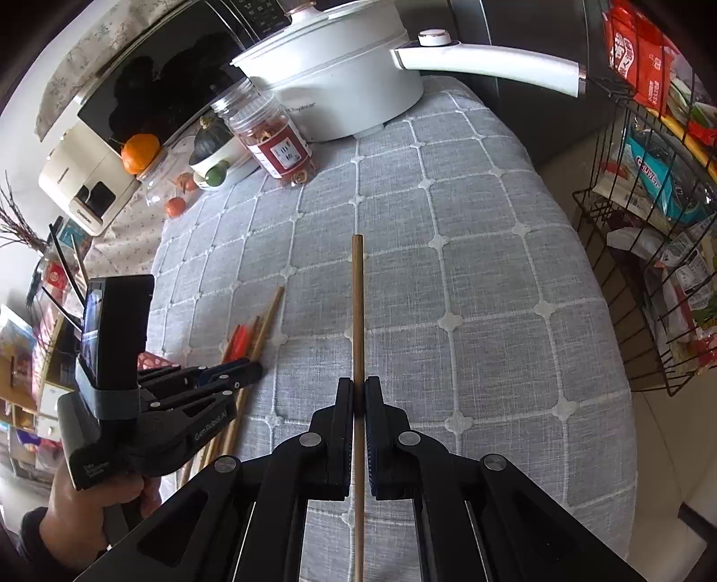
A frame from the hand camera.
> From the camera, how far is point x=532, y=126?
39.9 cm
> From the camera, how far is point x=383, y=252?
23.0 cm
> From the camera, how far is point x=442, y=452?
7.0 cm
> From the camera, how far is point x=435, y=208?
22.6 cm
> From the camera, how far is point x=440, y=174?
23.7 cm
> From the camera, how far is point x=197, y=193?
43.1 cm
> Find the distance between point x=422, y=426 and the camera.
16.7 cm
